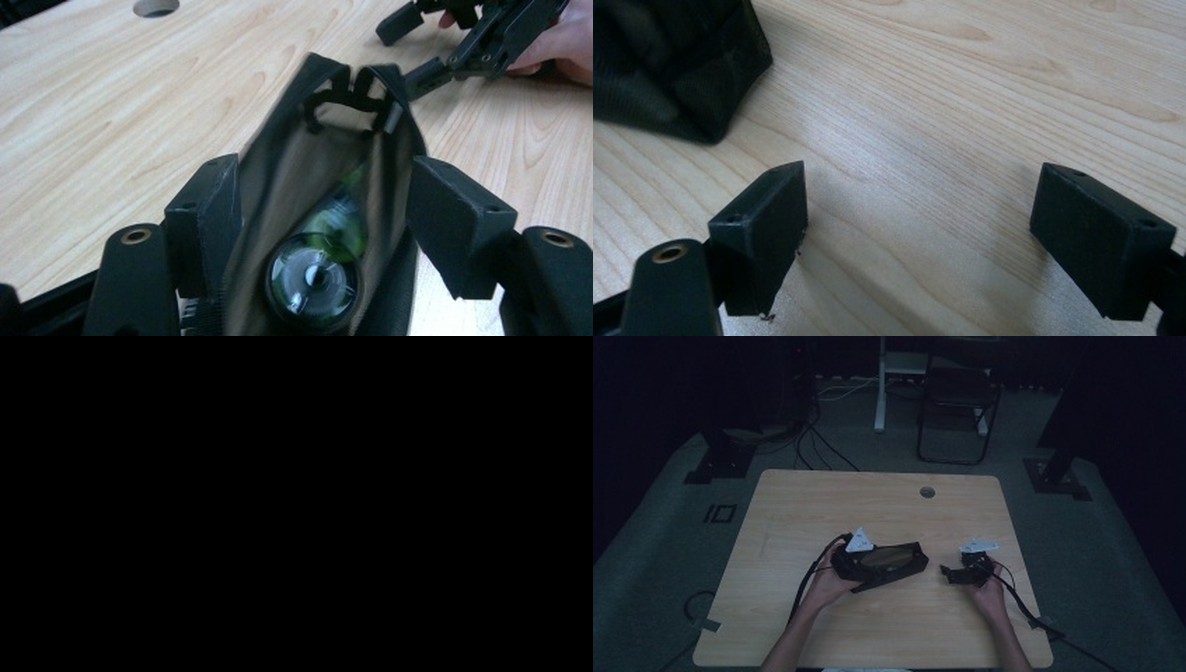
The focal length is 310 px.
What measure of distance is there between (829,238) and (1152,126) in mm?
131

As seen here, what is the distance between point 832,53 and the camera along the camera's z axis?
0.141 m

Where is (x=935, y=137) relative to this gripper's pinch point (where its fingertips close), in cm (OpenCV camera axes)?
(0.9, -1.8, 0.5)

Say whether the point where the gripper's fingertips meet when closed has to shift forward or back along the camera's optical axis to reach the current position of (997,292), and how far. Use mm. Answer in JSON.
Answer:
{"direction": "back", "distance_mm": 21}

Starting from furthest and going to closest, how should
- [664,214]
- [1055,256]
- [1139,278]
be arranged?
[664,214] > [1055,256] > [1139,278]

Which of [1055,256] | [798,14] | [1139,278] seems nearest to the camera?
[1139,278]

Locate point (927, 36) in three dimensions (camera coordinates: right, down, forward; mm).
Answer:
(19, -63, 146)

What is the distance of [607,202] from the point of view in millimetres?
106

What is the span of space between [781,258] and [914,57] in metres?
0.104

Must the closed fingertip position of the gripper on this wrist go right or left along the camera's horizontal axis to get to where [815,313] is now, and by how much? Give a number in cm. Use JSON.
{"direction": "left", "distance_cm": 3.0}

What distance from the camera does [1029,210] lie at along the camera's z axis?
10.4cm

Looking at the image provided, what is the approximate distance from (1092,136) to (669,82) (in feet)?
0.490

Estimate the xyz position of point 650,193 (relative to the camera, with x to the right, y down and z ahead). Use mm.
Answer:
(-85, 9, 108)

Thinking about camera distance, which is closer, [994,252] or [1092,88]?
[994,252]

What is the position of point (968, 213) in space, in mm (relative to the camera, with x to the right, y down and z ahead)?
(27, 16, 103)

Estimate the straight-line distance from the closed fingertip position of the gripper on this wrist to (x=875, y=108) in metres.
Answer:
0.036

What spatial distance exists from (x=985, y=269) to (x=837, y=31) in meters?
0.125

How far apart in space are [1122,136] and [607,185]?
19.4 cm

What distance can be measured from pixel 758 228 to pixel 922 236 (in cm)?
5.4

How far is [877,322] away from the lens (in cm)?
8.8

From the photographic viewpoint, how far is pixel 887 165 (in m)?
0.112

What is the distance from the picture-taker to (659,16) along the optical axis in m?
0.082

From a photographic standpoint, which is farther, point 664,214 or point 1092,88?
point 1092,88

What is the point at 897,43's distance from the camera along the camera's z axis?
143 millimetres

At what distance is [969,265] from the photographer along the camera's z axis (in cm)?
9.5

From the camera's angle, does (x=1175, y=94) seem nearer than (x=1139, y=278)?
No

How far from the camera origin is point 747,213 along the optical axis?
0.199 ft
